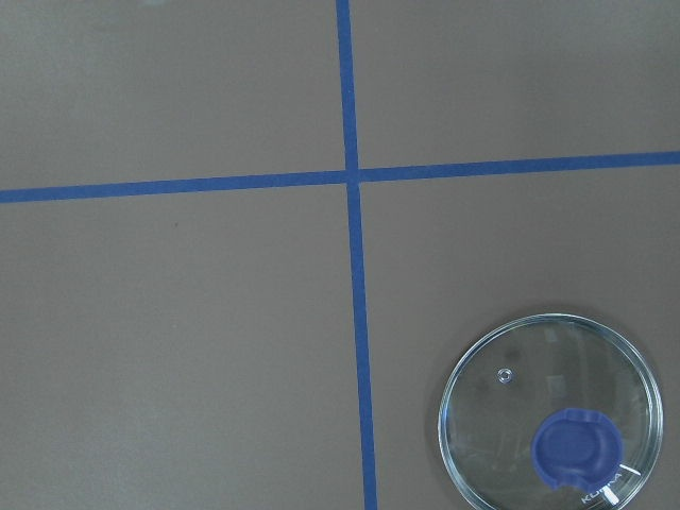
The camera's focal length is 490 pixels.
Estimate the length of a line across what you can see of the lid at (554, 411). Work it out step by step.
Real span ≈ 17.0 cm
Edges: (440, 411), (661, 411)
Span in the image = 661 − 440 = 221 px
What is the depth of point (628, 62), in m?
0.375
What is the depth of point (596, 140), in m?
0.378
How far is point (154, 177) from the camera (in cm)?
38.5
